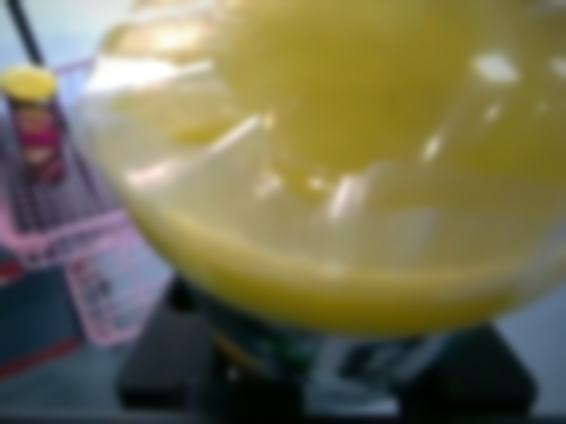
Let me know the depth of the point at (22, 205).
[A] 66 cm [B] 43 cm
A
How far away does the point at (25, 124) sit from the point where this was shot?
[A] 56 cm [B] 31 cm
A
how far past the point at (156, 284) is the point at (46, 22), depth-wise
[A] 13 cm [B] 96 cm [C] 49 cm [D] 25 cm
C
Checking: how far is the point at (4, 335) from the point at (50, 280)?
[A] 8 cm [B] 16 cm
B
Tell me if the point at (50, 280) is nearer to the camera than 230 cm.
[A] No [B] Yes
B
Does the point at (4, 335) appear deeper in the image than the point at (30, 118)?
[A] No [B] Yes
B
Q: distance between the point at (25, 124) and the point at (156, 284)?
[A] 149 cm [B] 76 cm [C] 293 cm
B
